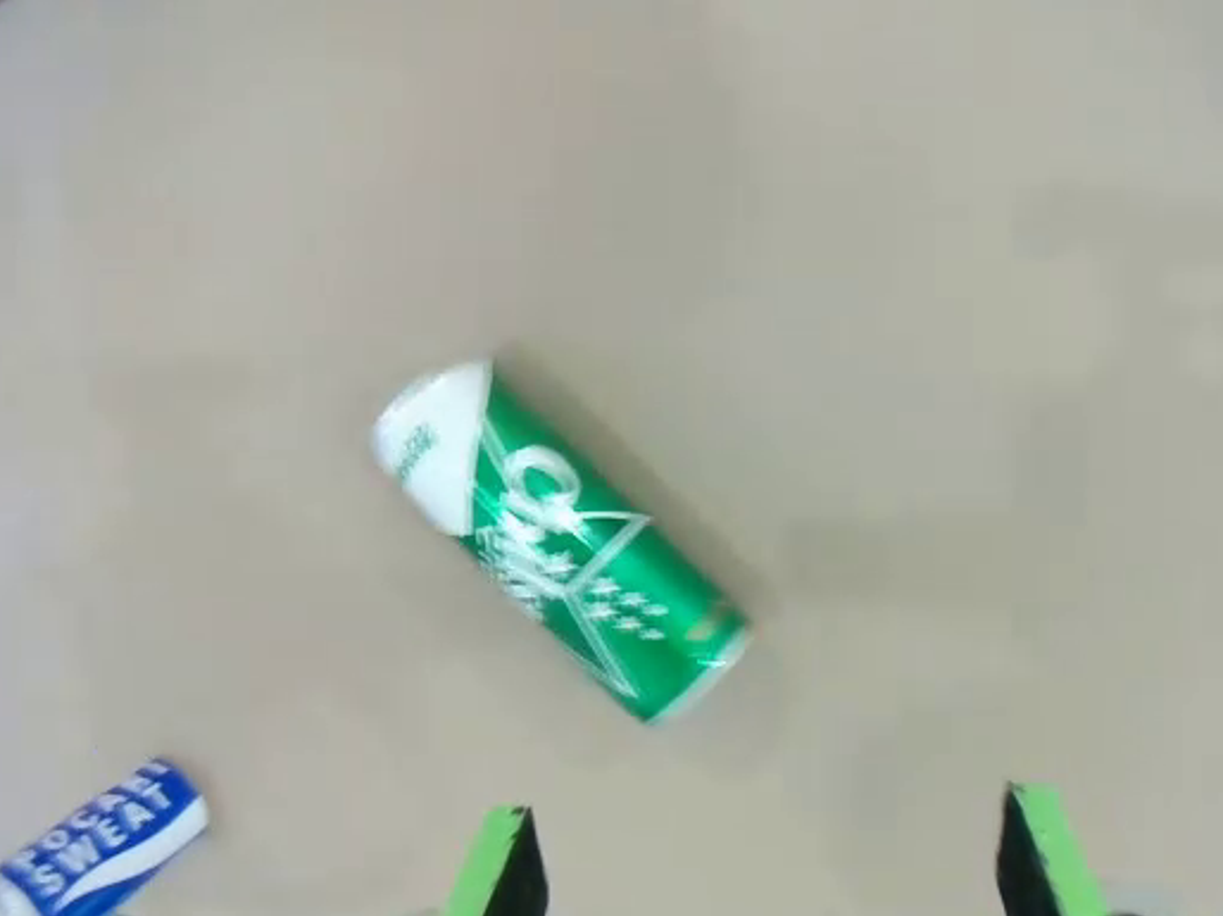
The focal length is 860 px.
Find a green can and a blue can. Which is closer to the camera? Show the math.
Green can: pixel (572, 550), depth ≈ 24.5 cm
Blue can: pixel (74, 876), depth ≈ 29.2 cm
Depths: 24.5 < 29.2
Answer: green can
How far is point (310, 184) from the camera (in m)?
0.272
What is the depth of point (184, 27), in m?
0.263
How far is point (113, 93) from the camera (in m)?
0.277
